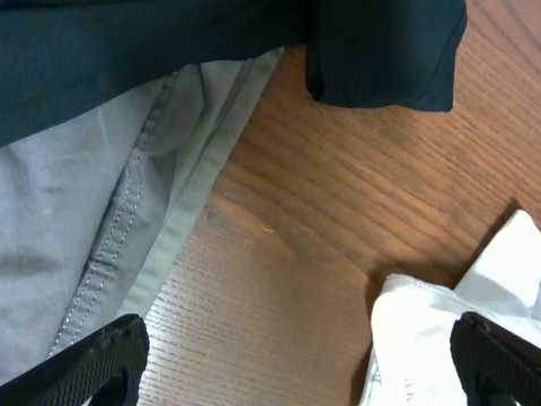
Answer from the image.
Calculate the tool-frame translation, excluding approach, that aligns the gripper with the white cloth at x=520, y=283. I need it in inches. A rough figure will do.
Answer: Aligning the claw with the white cloth at x=520, y=283 in the end effector's frame takes 6 inches to the right and 4 inches down.
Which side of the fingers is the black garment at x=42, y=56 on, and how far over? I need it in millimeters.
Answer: For the black garment at x=42, y=56: 100 millimeters to the left.
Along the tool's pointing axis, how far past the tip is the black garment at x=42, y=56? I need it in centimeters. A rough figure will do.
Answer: Around 8 centimeters to go.
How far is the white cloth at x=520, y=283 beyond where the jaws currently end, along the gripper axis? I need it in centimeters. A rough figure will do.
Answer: Around 14 centimeters to go.
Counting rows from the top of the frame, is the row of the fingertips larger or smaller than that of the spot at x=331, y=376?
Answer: The row number is smaller for the fingertips.
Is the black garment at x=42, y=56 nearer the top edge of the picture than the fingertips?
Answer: Yes.
